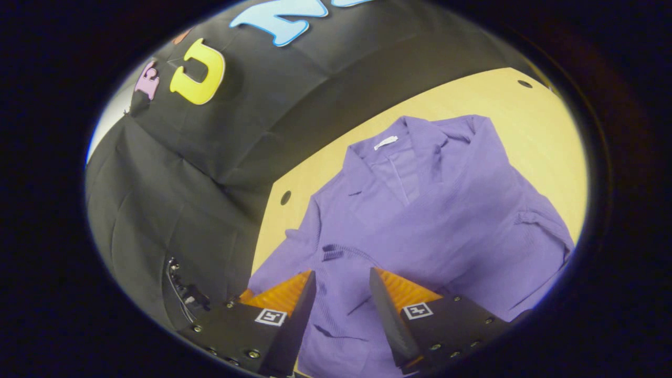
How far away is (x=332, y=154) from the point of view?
1.545ft

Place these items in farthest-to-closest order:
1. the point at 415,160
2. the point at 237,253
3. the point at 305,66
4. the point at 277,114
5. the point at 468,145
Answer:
the point at 237,253 > the point at 277,114 > the point at 305,66 > the point at 415,160 > the point at 468,145

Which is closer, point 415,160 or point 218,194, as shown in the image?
point 415,160

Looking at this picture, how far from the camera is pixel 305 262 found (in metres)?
0.285

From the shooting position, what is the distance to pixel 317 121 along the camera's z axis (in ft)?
1.468

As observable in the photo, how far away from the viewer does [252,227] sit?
2.640ft

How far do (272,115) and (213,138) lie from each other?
28.4cm

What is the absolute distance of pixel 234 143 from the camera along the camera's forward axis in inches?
20.29

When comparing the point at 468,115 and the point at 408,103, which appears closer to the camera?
the point at 468,115

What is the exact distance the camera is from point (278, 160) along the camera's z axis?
0.587 meters

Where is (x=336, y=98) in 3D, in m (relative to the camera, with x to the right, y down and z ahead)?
(-0.002, -0.283, 0.384)

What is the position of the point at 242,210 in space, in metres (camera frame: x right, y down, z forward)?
(-0.494, 0.102, 0.787)

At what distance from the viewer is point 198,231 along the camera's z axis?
0.697 meters

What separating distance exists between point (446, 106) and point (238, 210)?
97.0 cm

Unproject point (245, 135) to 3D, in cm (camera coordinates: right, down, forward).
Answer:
(-31.2, -22.4, 49.0)

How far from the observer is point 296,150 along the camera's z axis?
0.548 meters

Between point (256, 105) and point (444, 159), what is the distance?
49.9 centimetres

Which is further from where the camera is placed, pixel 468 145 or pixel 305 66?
pixel 305 66

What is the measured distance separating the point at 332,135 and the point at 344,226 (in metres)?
0.343

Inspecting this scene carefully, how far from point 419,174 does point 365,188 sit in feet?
0.319

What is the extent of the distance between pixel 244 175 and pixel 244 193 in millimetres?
134

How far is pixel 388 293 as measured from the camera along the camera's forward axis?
9.1cm

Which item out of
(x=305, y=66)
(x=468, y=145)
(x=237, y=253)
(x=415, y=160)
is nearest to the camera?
(x=468, y=145)
